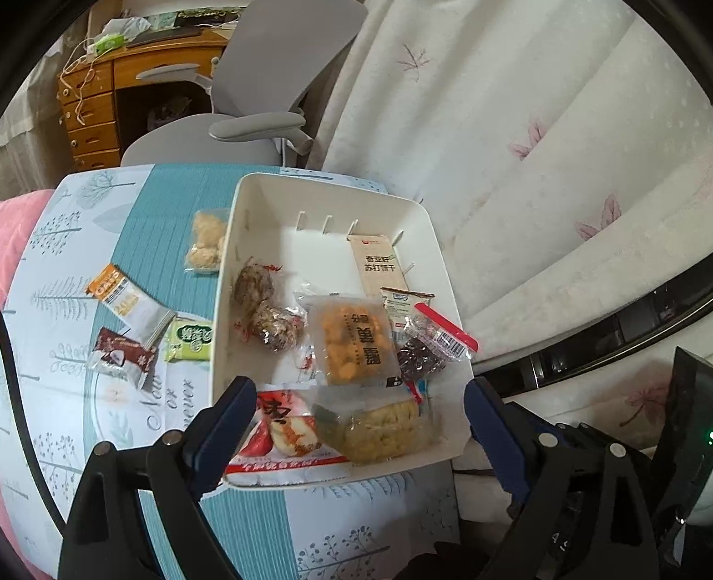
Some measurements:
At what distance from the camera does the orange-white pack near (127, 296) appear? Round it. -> About 0.24 metres from the camera.
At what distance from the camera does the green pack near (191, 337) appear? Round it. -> About 0.25 metres from the camera.
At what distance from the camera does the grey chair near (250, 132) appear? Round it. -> About 0.45 metres from the camera.
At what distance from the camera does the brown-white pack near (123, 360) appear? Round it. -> About 0.21 metres from the camera.
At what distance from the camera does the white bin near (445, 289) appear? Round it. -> About 0.32 metres from the camera.
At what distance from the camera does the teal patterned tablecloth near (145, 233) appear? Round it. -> About 0.30 metres from the camera.
